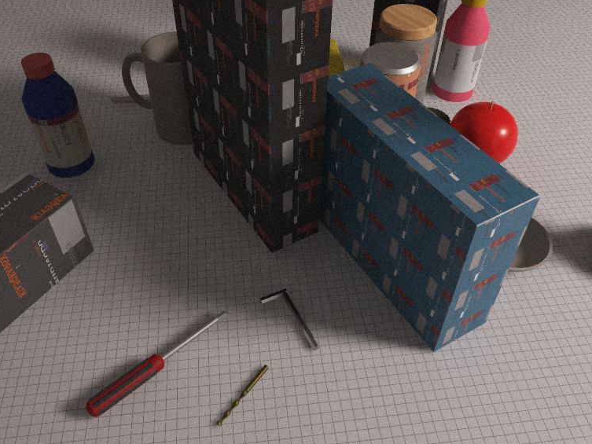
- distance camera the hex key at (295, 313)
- 538 mm
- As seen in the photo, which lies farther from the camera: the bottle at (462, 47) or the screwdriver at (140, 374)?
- the bottle
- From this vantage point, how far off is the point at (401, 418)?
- 475 mm
